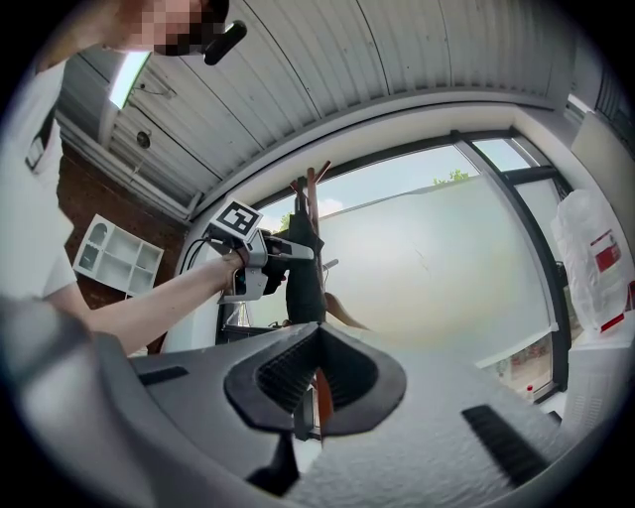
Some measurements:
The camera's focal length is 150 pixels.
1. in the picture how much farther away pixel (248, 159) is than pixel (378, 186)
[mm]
360
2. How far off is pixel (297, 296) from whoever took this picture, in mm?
260
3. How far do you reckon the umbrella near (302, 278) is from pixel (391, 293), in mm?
734
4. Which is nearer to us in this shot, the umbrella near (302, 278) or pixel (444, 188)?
umbrella near (302, 278)
